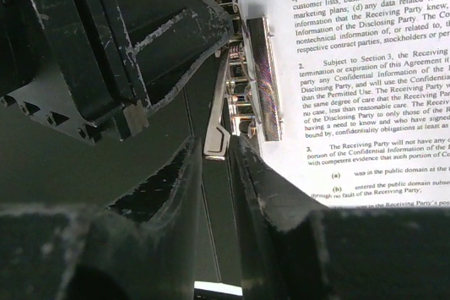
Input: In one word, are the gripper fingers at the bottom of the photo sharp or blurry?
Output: Blurry
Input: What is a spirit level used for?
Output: A spirit level is used to check whether a surface is perfectly horizontal or vertical.
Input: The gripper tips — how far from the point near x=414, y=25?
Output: About 11.1 cm.
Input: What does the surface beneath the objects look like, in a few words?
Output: Dark, greenish-black and plain
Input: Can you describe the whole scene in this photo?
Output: A sheet of paper with printed, numbered paragraphs lies at the right, next to a shiny metal clip-like part. A bulky black object fills the upper left, and two dark gripper fingers reach in from the bottom. Behind them is a dark, plain surface.
